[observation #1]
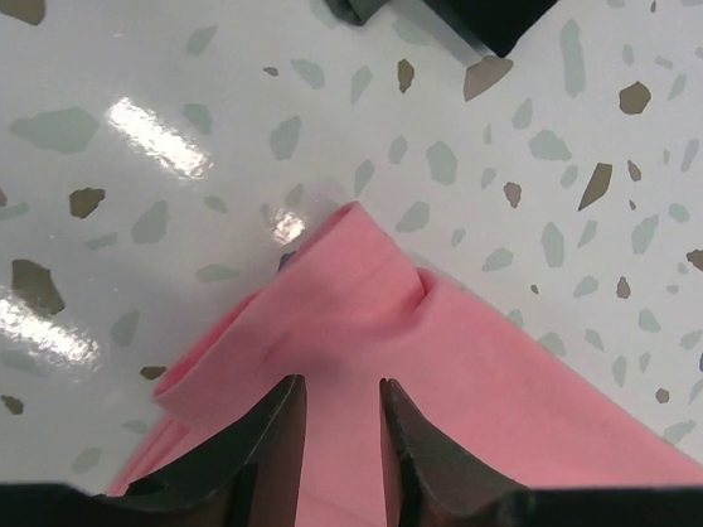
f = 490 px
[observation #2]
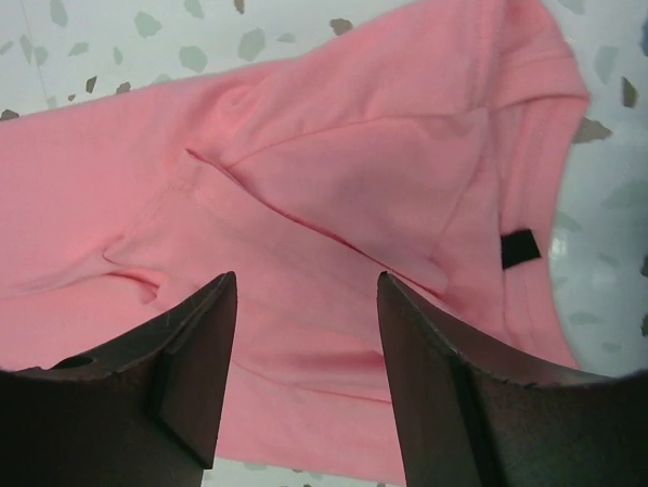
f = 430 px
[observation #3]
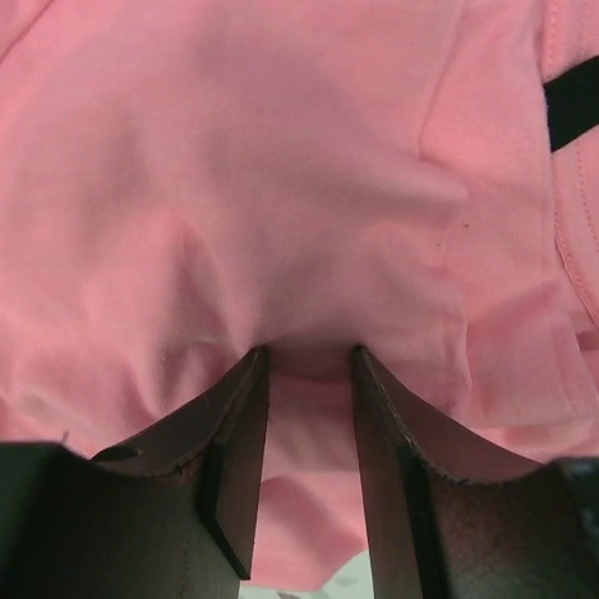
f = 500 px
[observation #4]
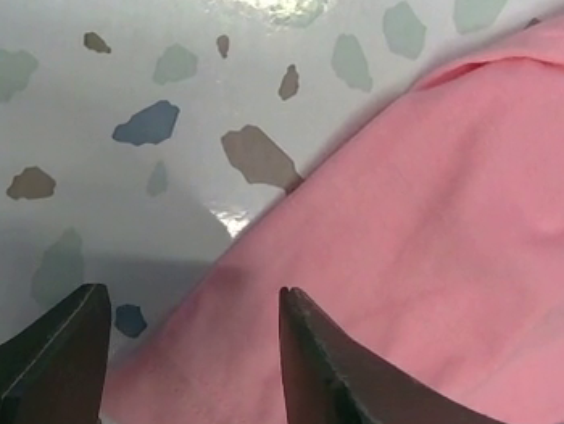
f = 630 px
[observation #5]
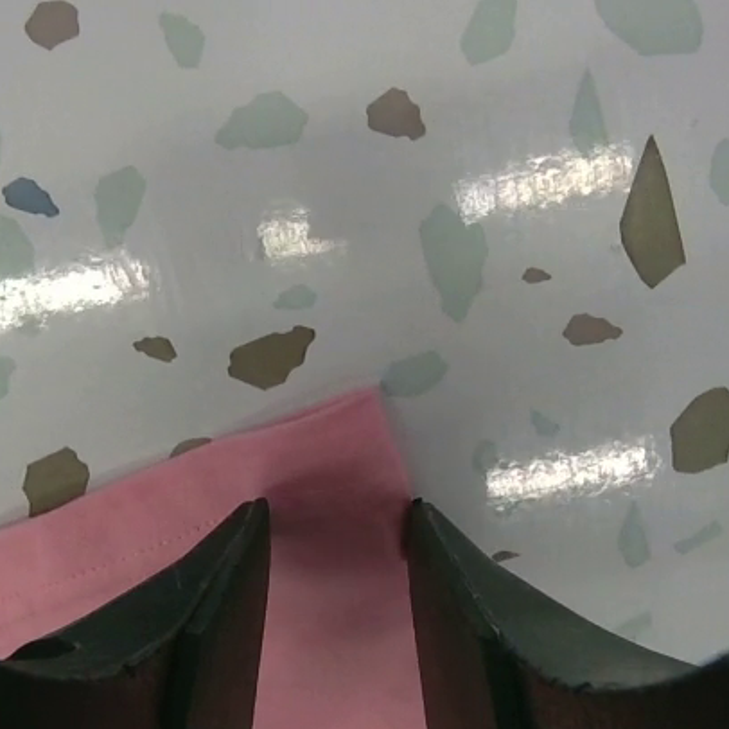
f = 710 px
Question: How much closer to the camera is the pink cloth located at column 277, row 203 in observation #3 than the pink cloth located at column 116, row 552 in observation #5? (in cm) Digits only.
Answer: 3.4

